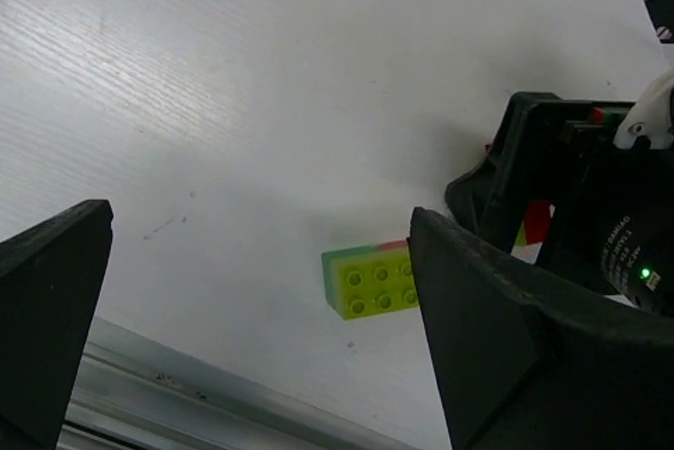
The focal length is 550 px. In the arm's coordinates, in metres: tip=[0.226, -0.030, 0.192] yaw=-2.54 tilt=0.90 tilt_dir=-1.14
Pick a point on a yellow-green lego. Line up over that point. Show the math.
Yellow-green lego: pixel (368, 280)
Spot straight below the gripper: (207, 183)
Offset right in the picture ≈ 0.088 m
Offset up in the picture ≈ -0.053 m
Picture right, in the arm's axes = (cos(yaw), sin(yaw)) = (cos(-2.54), sin(-2.54)) = (-0.824, -0.566)
Picture up, in the arm's axes = (-sin(yaw), cos(yaw)) = (0.566, -0.824)
Move = offset right × picture right + offset up × picture up = 0.088 × (-0.824, -0.566) + (-0.053) × (0.566, -0.824) = (-0.103, -0.006) m
New position = tip + move = (0.226, -0.030) + (-0.103, -0.006) = (0.123, -0.036) m
Length of the move = √((-0.103)² + (-0.006)²) = 0.103 m
Lined up before moving (within 0.02 m)? 0.103 ≥ 0.02, so no
